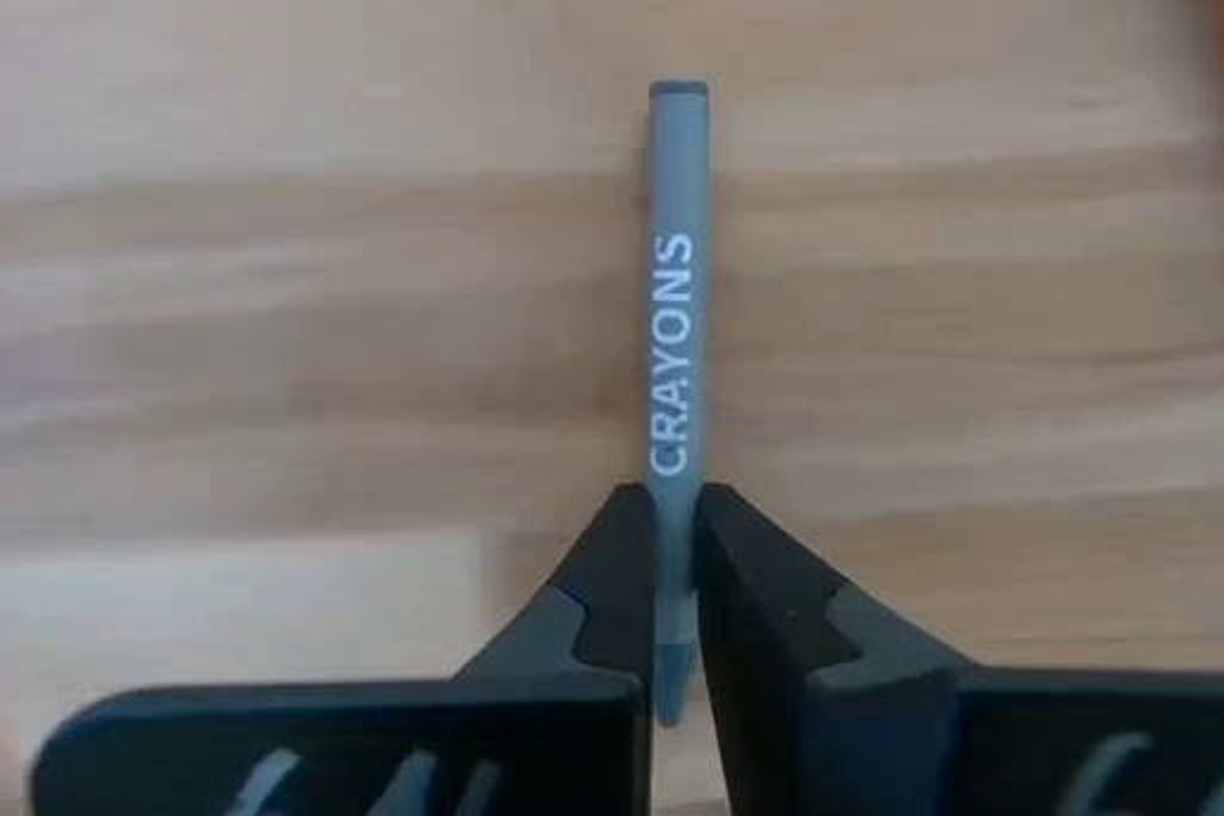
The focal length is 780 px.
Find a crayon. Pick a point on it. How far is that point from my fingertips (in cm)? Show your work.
Where the fingertips would meet: pixel (684, 522), depth ≈ 10.9 cm
Crayon: pixel (674, 337), depth ≈ 10.1 cm
Forward = object depth - fingertip depth = 10.1 - 10.9 = -0.8 cm
Right of the fingertips ≈ -0.2 cm
Down from the fingertips ≈ -2.5 cm
Total distance = √(forward² + right² + down²) = √((-0.8)² + (-0.2)² + (-2.5)²) = 2.6 cm
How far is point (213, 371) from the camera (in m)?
0.11
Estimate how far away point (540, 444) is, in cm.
11.4
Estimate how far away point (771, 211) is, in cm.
10.8
